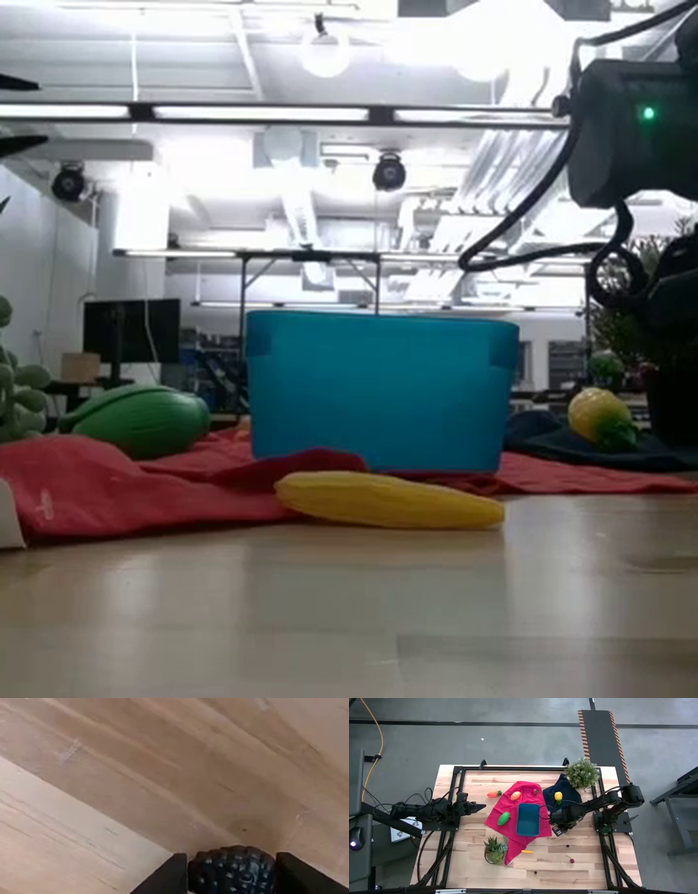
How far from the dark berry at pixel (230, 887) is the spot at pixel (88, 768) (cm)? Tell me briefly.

Around 5.2 cm, point to point.

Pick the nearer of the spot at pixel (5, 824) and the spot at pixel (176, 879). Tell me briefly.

The spot at pixel (176, 879), it seems.

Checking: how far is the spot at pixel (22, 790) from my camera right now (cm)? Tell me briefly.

Somewhere near 10.5 cm.

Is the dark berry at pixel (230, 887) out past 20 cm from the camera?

no

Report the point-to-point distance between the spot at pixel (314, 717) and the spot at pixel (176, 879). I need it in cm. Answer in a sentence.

I get 5.6 cm.

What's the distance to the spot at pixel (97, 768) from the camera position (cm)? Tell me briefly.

Roughly 10.1 cm.

